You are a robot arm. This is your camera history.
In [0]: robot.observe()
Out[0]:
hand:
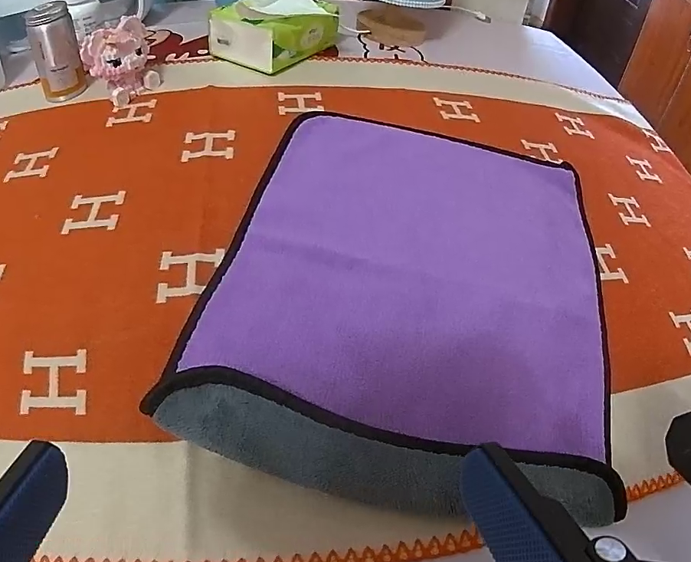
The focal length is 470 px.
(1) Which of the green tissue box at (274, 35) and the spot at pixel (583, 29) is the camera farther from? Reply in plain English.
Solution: I'd go with the spot at pixel (583, 29).
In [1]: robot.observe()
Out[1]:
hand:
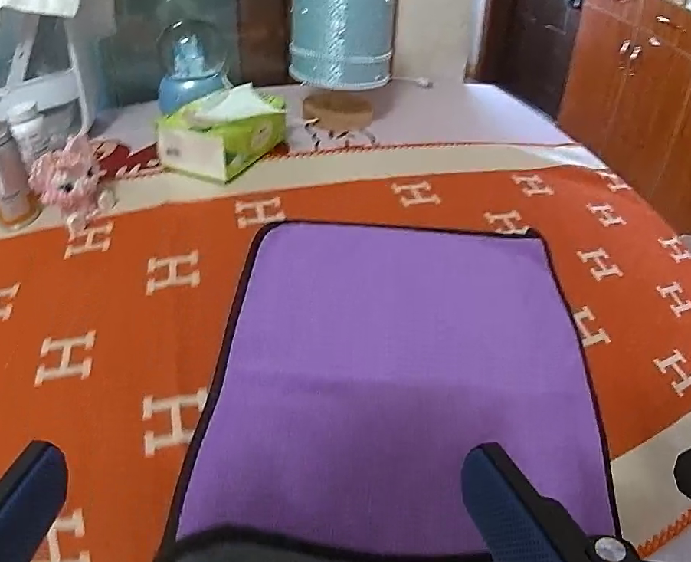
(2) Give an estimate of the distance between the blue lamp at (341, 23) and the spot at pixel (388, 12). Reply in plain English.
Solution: approx 6.6 centimeters
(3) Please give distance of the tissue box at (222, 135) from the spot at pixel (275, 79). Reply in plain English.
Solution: Estimated: 39.8 centimeters.
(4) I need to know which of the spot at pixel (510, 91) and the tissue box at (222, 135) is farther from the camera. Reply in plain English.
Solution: It's the spot at pixel (510, 91).
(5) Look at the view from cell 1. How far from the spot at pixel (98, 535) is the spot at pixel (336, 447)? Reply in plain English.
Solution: About 15.5 centimeters, straight-line.
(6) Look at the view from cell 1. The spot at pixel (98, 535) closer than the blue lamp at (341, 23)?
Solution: Yes
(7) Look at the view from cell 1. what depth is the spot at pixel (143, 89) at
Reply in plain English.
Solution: 70.0 centimeters from the camera.
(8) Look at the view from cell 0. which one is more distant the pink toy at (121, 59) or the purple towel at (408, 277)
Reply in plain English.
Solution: It's the pink toy.
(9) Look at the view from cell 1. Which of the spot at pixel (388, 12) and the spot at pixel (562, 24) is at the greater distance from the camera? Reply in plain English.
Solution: The spot at pixel (562, 24).
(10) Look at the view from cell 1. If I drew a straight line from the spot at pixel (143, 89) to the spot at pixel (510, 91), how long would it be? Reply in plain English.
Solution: About 301.9 centimeters apart.
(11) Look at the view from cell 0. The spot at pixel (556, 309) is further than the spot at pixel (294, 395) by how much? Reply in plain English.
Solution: Roughly 8.6 centimeters farther from the camera.
